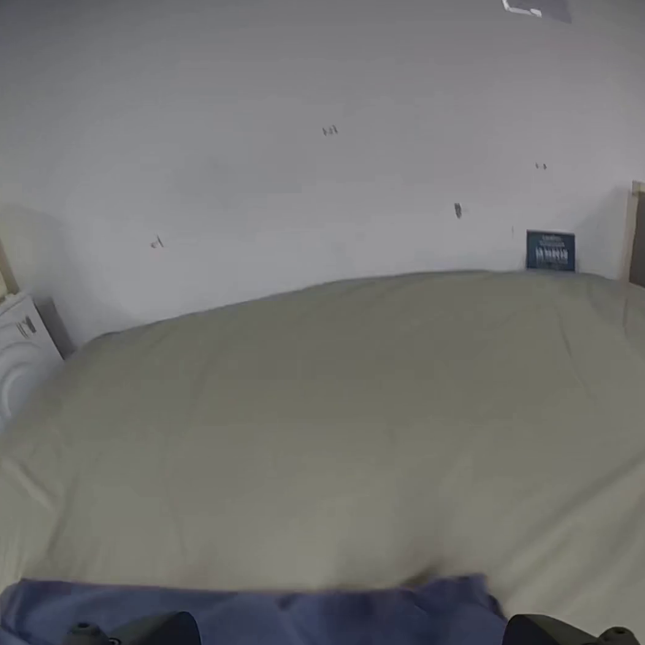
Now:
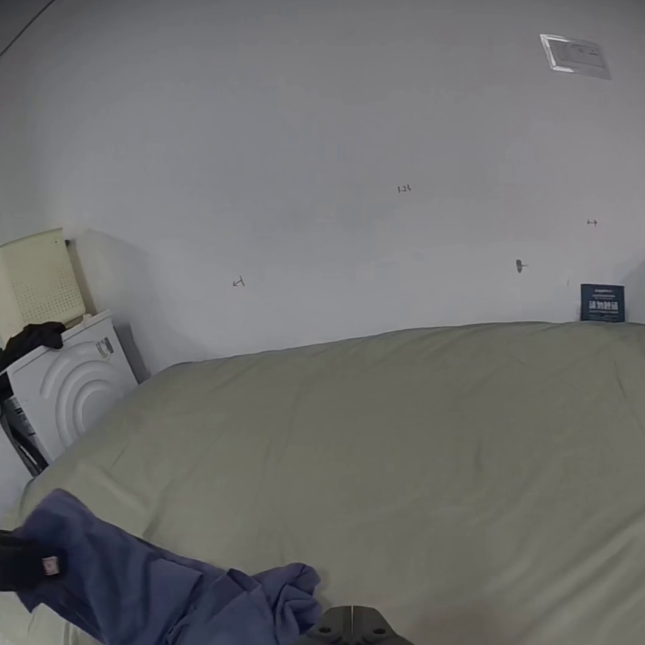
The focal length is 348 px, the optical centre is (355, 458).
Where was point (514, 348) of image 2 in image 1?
[448, 299]
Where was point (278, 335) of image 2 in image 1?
[200, 296]
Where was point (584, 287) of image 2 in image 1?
[531, 235]
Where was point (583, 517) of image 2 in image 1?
[512, 502]
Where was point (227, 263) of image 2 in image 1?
[144, 225]
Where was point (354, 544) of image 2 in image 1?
[245, 541]
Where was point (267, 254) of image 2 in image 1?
[185, 210]
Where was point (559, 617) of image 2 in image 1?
hidden
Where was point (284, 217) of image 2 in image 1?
[201, 170]
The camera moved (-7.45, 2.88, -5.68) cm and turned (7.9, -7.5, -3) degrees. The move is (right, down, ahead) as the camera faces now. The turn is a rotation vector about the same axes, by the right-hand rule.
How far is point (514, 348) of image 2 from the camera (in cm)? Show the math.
Match in image 1: (448, 299)
Lens distortion: too large to triangulate
Estimated depth ≈ 78.5 cm
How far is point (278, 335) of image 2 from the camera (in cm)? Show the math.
Match in image 1: (200, 296)
Lens distortion: too large to triangulate
Estimated depth ≈ 123.1 cm
